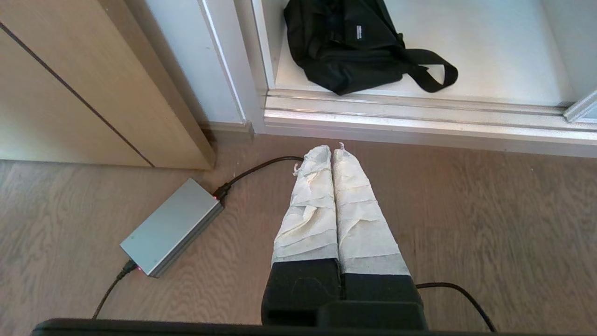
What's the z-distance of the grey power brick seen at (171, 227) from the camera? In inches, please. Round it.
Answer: 27 in
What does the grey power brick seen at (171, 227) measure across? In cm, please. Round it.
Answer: 11 cm
